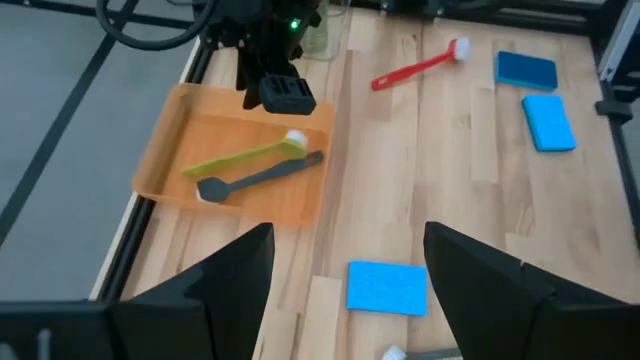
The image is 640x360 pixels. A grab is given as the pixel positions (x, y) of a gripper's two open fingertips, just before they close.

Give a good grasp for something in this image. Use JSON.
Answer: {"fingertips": [[384, 322], [386, 257]]}

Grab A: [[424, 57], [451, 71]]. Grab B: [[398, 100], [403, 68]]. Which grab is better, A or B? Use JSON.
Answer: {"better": "A", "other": "off_balance"}

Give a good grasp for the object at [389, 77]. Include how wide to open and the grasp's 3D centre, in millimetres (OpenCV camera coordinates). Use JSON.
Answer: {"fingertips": [[418, 59], [429, 79]], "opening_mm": 50, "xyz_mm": [185, -208, 590]}

